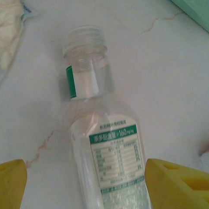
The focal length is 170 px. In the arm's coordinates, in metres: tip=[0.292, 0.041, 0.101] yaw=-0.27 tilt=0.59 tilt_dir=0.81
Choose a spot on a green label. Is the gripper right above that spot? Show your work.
Green label: at (105, 144)
Going straight down, the gripper lands at: (59, 143)
Gap right in the picture ≈ 0.023 m
Gap up in the picture ≈ 0.007 m
Picture right, in the arm's axes = (cos(yaw), sin(yaw)) = (cos(-0.27), sin(-0.27)) = (0.964, -0.267)
Picture up, in the arm's axes = (-sin(yaw), cos(yaw)) = (0.267, 0.964)
Move = gap right × picture right + gap up × picture up = 0.023 × (0.964, -0.267) + 0.007 × (0.267, 0.964) = (0.024, 0.001) m
Target = tip + move = (0.292, 0.041) + (0.024, 0.001) = (0.316, 0.042) m
Length of the move = √(0.024² + 0.001²) = 0.024 m
Lined up (within 0.02 m)? 0.024 ≥ 0.02, so no
